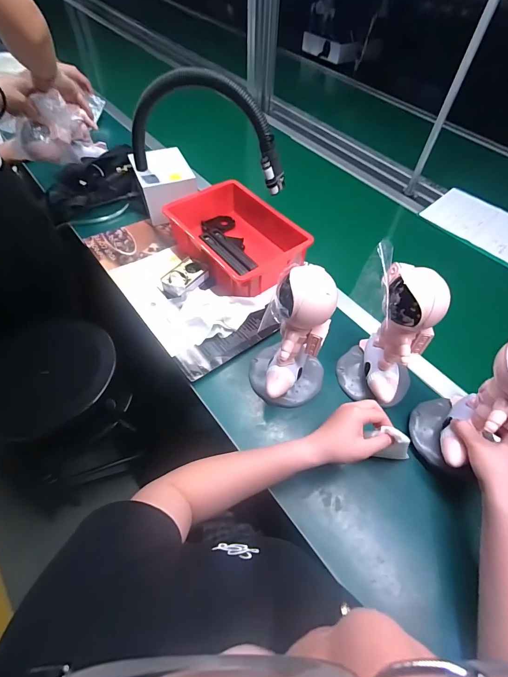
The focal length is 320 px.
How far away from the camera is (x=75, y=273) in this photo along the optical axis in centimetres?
86.9

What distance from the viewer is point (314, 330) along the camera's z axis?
18.30 inches

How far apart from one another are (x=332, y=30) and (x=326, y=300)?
4.972ft

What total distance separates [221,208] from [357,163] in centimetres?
57.2

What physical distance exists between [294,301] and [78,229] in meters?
0.66

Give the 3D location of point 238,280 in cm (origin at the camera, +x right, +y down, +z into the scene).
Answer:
(-2.9, -11.1, 62.6)

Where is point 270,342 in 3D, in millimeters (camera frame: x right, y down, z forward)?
(32, 8, 613)

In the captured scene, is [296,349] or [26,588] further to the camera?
[26,588]

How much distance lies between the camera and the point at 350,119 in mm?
1492

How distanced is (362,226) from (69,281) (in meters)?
0.97

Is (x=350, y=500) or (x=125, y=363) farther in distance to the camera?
(x=125, y=363)

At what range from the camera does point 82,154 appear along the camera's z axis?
86.2 centimetres

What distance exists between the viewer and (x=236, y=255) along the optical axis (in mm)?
637

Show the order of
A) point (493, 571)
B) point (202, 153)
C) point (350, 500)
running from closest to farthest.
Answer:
point (493, 571) < point (350, 500) < point (202, 153)

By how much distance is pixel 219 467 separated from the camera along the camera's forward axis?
1.375 feet

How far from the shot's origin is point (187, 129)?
122.3 centimetres

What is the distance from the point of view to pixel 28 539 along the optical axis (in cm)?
82.0

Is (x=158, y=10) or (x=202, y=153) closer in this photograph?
(x=202, y=153)

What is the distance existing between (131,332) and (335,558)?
679 mm

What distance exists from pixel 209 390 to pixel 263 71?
1.14 meters

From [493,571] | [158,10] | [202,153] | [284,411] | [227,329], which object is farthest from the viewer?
[158,10]

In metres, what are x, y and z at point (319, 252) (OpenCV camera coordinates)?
(0.271, -0.356, 1.329)

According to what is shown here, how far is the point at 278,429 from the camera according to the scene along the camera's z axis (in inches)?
20.76
